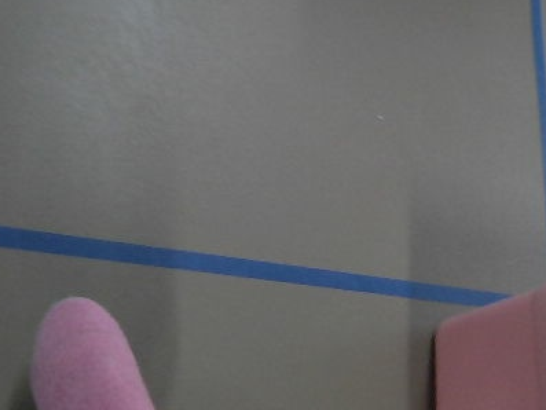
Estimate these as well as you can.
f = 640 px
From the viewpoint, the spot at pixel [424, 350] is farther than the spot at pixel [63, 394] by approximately 12.8 cm.
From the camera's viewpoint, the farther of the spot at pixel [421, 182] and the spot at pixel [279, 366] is the spot at pixel [421, 182].
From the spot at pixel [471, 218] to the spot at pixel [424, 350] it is 9.4 cm.
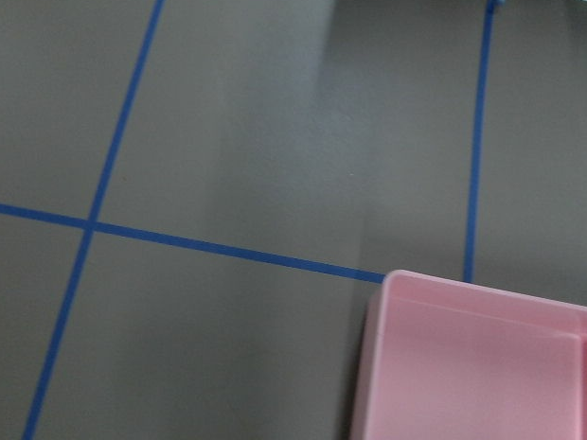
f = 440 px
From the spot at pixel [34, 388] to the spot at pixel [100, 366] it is 6.5 cm.
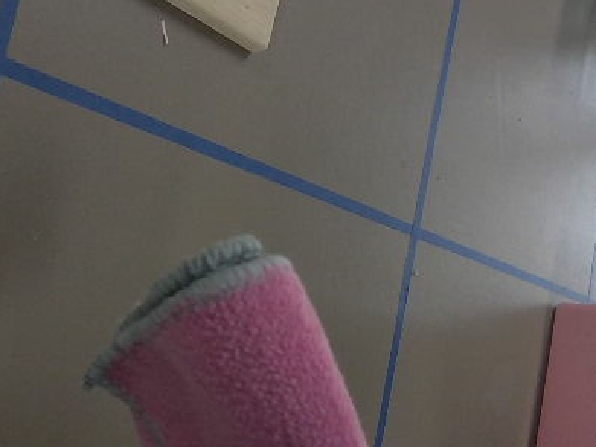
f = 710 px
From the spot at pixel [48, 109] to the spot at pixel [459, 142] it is 41.7 cm.
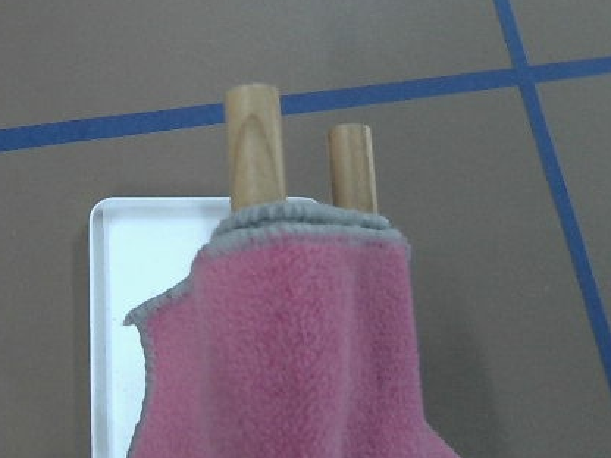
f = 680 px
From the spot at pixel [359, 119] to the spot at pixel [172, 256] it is 11.5 cm.
